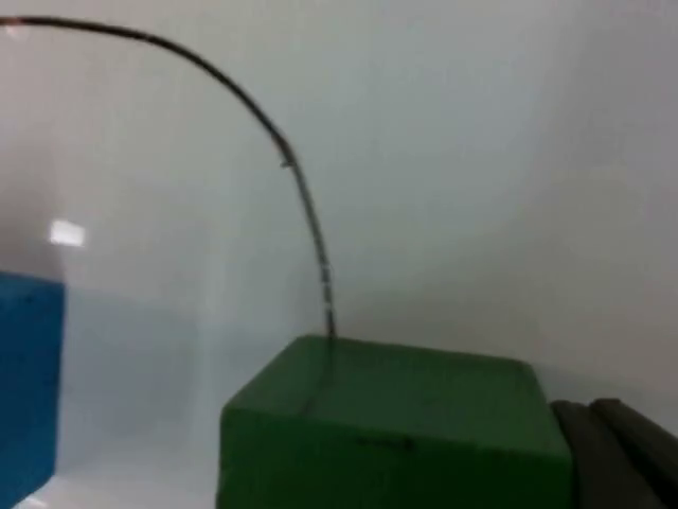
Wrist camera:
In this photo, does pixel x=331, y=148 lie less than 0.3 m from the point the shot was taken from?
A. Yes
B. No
A
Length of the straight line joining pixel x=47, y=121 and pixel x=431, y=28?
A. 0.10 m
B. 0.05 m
A
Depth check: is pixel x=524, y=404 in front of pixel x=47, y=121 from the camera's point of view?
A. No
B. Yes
B
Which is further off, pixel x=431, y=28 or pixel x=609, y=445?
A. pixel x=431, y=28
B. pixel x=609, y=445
A
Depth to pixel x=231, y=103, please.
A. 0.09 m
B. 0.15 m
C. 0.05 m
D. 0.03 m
B
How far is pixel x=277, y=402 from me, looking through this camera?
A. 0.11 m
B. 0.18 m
A
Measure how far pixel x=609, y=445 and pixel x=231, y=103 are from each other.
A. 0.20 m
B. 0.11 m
B
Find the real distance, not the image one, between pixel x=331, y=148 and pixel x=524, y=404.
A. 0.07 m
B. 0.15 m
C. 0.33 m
A
